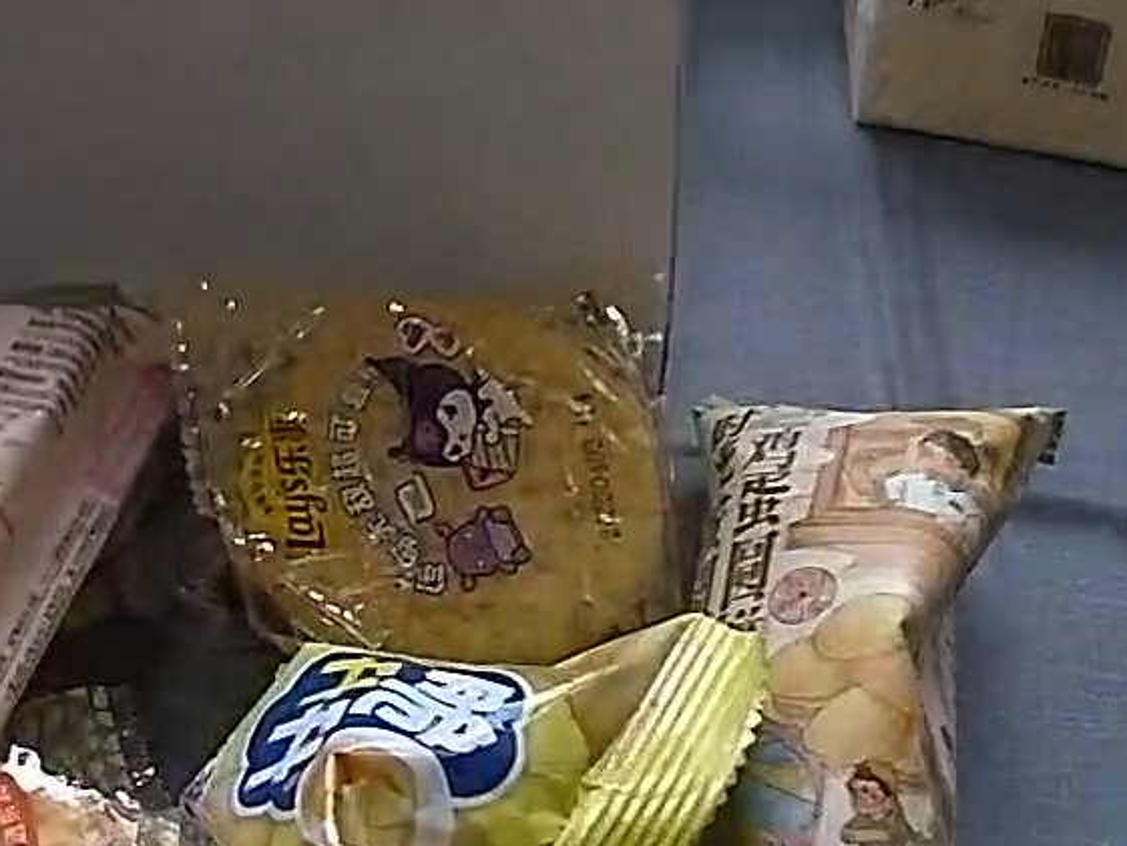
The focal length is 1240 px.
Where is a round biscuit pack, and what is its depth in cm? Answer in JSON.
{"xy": [410, 473], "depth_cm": 22.4}
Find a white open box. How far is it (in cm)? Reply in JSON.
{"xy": [127, 107], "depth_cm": 24.1}
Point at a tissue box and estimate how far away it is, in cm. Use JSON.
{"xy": [1051, 27], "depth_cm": 31.3}
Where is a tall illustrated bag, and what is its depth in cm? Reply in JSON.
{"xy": [850, 794], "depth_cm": 15.9}
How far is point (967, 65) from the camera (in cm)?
33.2
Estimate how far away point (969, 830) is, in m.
0.20
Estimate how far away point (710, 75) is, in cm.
39.1
